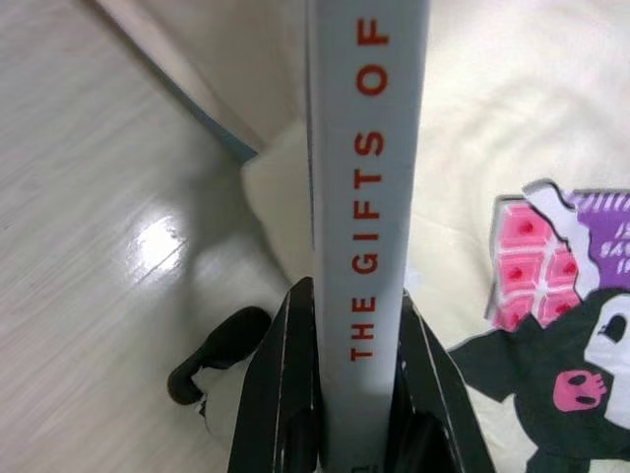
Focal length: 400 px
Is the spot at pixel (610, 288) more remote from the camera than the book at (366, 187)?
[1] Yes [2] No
1
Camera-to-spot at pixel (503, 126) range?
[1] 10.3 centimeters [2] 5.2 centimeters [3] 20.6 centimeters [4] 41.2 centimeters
3
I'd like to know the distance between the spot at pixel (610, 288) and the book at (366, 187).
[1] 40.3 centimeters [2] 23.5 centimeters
2
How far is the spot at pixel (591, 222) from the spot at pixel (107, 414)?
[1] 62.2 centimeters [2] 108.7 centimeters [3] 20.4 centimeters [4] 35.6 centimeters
1
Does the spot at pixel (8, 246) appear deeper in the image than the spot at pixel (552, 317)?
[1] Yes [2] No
1
